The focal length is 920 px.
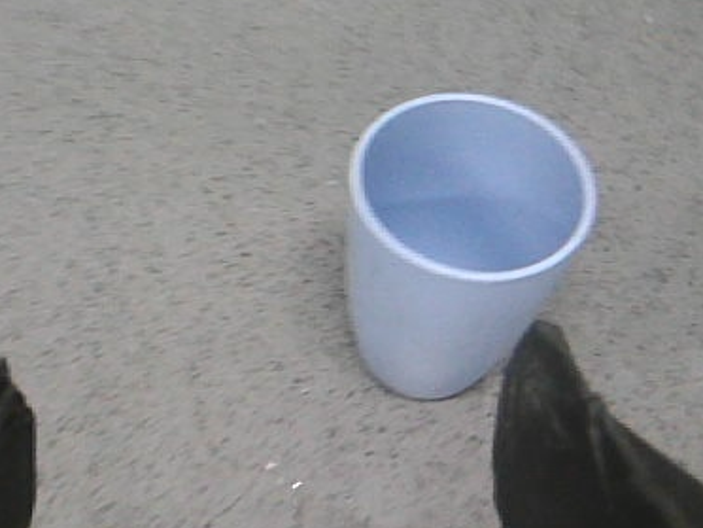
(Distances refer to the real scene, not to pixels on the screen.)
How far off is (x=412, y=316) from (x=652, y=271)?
0.523 feet

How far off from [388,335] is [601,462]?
0.234 meters

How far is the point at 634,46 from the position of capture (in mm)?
506

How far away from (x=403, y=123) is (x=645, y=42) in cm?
24.5

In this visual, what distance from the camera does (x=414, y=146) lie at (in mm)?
332

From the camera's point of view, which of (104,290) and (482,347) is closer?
(482,347)

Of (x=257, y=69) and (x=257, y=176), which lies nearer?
(x=257, y=176)

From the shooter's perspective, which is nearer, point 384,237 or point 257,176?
point 384,237

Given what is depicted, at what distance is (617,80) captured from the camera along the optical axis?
0.489 m

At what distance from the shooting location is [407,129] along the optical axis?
0.324m

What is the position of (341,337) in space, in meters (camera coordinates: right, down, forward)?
(-0.004, 0.031, 0.386)

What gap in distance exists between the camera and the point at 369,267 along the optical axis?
0.305 m

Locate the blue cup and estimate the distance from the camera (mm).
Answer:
(463, 245), 365 mm

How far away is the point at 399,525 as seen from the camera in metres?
0.342

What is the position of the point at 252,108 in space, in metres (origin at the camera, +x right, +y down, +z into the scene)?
(-0.050, -0.078, 0.460)

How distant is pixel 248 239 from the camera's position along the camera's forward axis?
0.412m

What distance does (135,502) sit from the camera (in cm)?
33.9

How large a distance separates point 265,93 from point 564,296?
178mm
